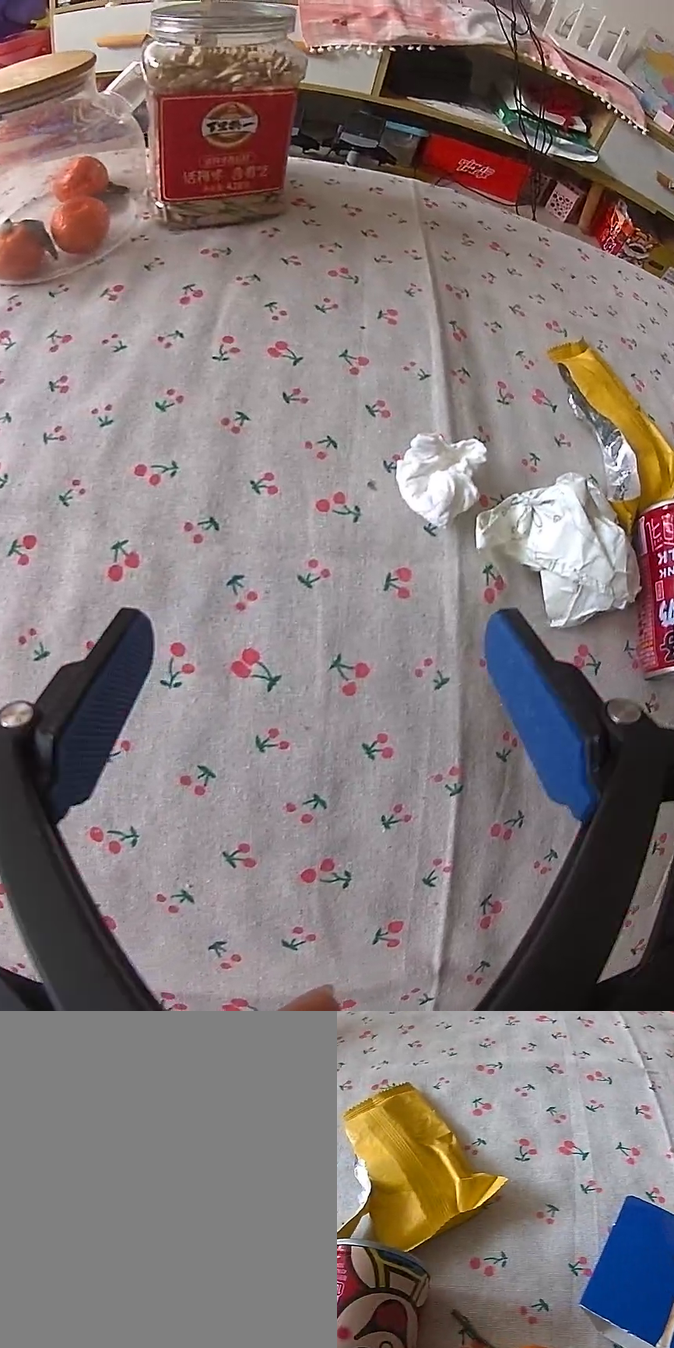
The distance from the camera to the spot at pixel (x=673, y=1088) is 26 centimetres.
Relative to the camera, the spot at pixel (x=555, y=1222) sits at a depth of 19 centimetres.
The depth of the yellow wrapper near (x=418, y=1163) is 20 centimetres.
